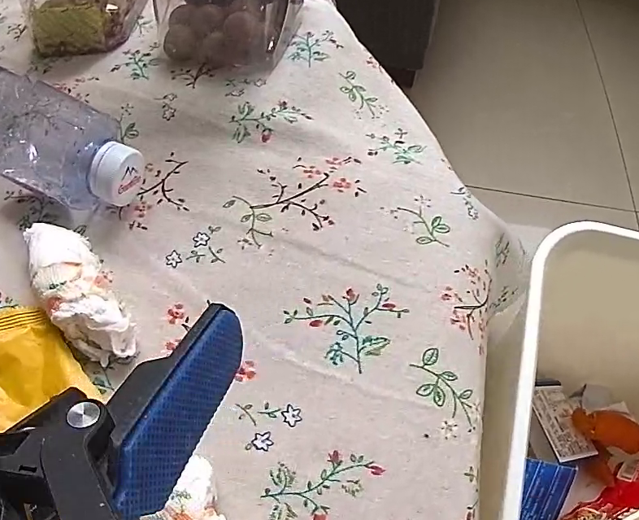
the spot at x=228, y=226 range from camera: 27 centimetres
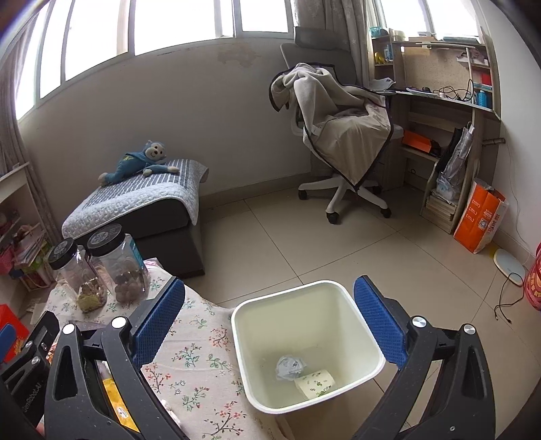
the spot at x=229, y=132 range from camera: 113 centimetres
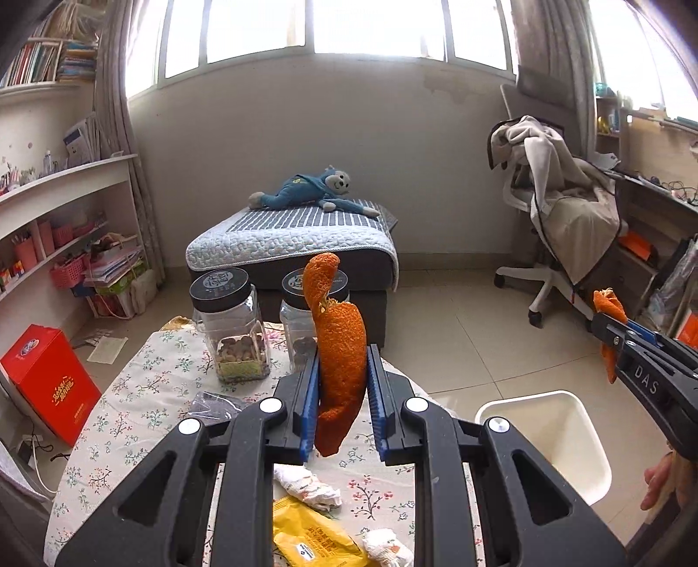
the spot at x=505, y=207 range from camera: 118 centimetres
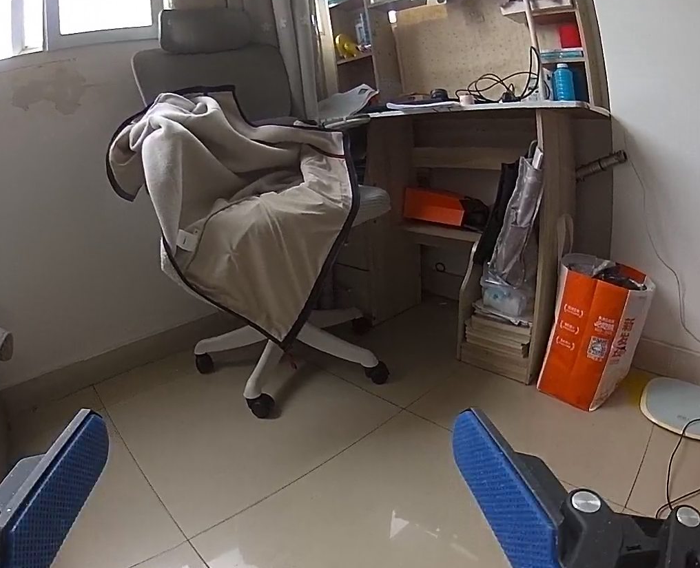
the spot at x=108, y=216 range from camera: 111 centimetres
